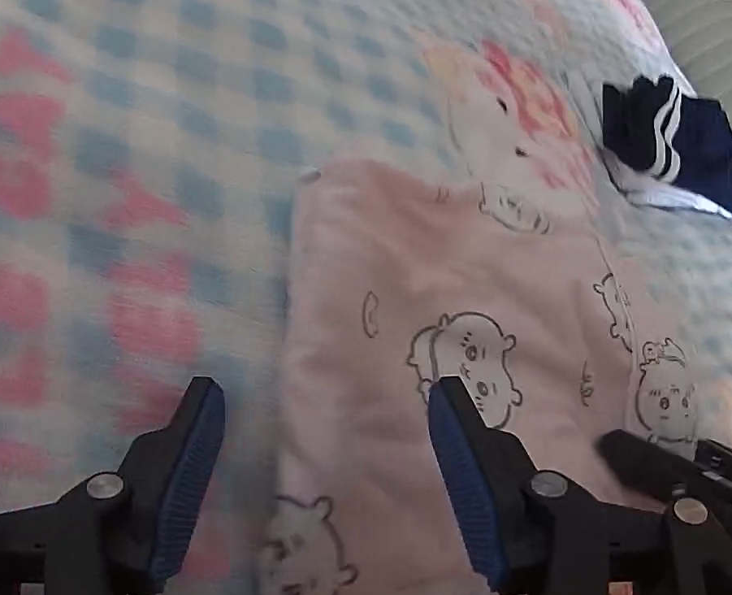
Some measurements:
Along the camera's viewing axis, the point at (266, 149) is 16 cm out.
Along the camera's viewing axis, the point at (487, 15) is 40 cm out.
Along the camera's viewing axis, the blue-checked blanket at (91, 111) is 12 cm out.
